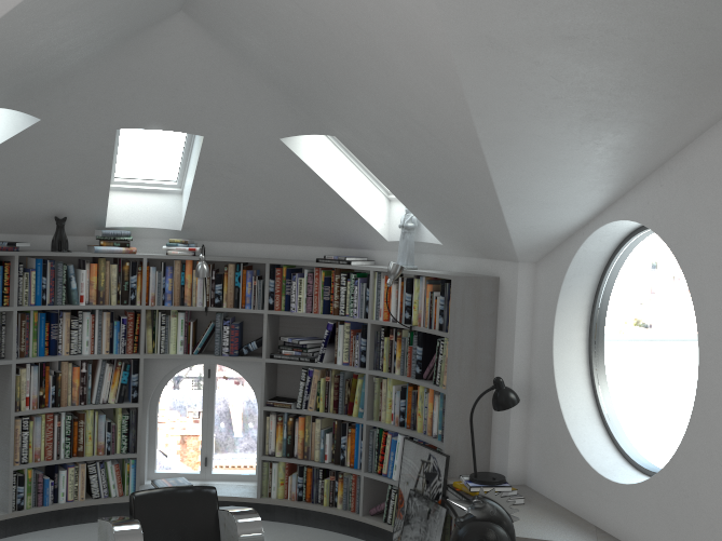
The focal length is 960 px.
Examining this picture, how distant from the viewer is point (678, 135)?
4.60 m

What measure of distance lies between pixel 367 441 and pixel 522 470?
137 centimetres

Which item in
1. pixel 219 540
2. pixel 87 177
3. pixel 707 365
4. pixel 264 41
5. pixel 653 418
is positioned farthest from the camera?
pixel 653 418

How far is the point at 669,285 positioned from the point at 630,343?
390 inches

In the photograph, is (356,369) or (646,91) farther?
(356,369)

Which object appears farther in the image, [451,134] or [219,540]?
[219,540]

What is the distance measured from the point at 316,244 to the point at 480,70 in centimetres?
396

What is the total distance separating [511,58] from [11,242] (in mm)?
4473

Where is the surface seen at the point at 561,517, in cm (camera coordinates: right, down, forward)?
(119, 146, 557)

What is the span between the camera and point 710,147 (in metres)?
4.54

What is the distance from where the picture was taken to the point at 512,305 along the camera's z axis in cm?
626

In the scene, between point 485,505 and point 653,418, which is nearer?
point 485,505

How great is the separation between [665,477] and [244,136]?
358cm

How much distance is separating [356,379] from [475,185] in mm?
2541

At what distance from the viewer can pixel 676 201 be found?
4794 mm

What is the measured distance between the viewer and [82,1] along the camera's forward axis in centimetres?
386

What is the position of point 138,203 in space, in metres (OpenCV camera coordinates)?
(-1.73, -0.52, 7.63)

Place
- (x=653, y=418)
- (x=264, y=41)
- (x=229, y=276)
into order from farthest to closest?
(x=653, y=418) > (x=229, y=276) > (x=264, y=41)

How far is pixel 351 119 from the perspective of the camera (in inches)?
219

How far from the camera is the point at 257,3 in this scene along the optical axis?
471cm

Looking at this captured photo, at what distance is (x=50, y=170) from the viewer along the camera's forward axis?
264 inches

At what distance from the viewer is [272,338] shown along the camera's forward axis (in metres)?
7.69

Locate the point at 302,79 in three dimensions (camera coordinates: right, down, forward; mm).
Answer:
(-324, -1073, 5424)
